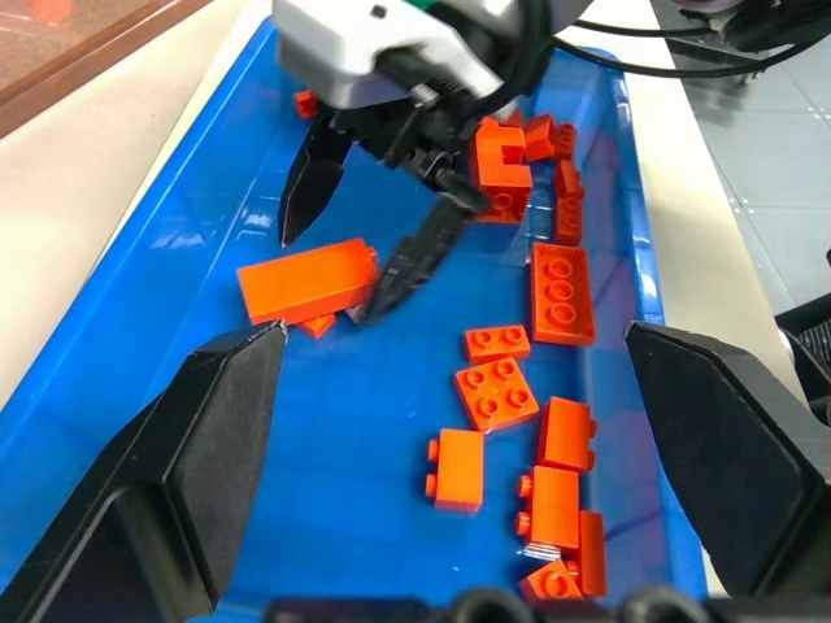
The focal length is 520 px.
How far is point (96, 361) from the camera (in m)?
0.19
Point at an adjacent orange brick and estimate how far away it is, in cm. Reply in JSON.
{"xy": [457, 483], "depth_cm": 20.0}
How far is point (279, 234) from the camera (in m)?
0.27
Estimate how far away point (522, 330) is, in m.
0.25
